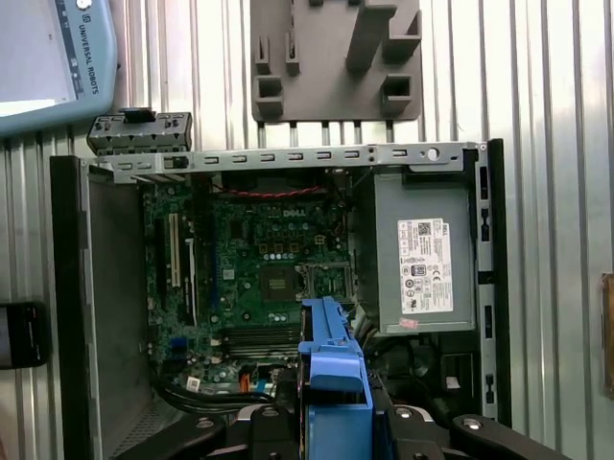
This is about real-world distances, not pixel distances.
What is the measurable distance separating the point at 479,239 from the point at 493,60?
291mm

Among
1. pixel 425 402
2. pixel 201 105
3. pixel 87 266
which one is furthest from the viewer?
pixel 201 105

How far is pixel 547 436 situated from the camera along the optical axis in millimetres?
473

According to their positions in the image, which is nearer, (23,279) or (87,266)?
(87,266)

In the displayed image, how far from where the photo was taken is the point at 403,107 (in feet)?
1.464

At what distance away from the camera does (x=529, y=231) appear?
470mm

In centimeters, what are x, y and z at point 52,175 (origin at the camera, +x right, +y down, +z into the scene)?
(-20.1, -4.6, 29.6)

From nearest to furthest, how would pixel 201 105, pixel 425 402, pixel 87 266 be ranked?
pixel 87 266 → pixel 425 402 → pixel 201 105

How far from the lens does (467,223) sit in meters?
0.312

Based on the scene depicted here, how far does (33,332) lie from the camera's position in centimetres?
45.7

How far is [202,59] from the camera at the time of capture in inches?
18.33

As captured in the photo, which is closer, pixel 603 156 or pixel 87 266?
pixel 87 266

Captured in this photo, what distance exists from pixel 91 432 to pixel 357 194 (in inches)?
12.81

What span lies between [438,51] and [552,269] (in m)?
0.308

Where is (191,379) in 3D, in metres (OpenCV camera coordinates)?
(-0.119, 0.148, 0.386)

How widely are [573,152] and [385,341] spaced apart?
1.092 feet

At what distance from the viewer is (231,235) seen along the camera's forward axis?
17.79 inches

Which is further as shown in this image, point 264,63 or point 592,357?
point 592,357

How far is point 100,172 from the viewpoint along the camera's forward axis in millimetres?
330

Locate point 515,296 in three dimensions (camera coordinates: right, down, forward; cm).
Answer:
(26.0, 7.8, 47.1)

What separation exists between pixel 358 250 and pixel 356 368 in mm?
292

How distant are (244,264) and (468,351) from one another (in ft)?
0.849

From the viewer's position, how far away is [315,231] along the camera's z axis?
1.486 ft
